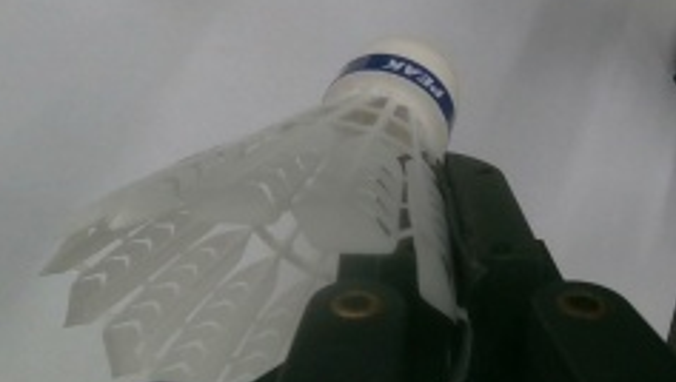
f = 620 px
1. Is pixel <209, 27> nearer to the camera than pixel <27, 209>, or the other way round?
pixel <27, 209>
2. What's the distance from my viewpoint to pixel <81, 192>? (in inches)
8.7 inches
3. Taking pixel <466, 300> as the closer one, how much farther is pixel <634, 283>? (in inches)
7.7 inches
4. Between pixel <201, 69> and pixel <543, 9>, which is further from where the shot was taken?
pixel <543, 9>
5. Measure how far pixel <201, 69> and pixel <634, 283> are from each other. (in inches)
8.3 inches
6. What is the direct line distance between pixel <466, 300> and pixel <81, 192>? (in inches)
7.0 inches
